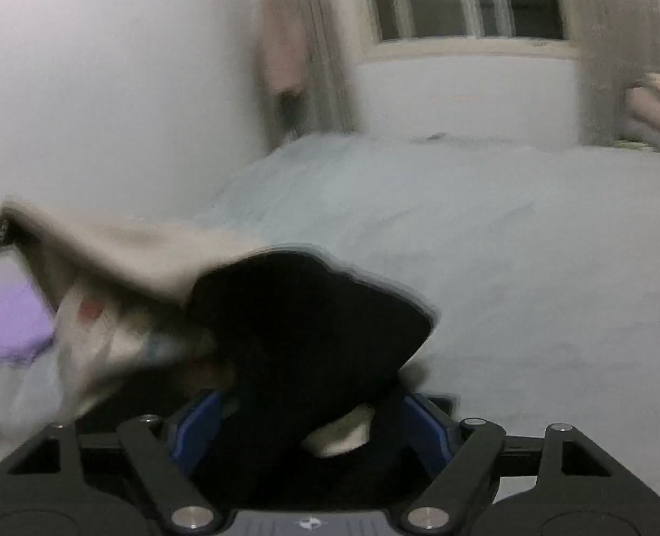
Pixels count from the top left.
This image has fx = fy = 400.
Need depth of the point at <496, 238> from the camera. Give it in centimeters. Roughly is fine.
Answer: 48
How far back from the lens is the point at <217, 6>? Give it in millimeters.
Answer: 1910
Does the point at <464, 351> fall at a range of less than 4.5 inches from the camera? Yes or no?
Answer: No
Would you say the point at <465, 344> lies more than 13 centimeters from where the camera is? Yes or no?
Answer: Yes
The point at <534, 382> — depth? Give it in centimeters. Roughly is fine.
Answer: 24
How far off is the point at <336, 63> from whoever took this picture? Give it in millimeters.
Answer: 2230
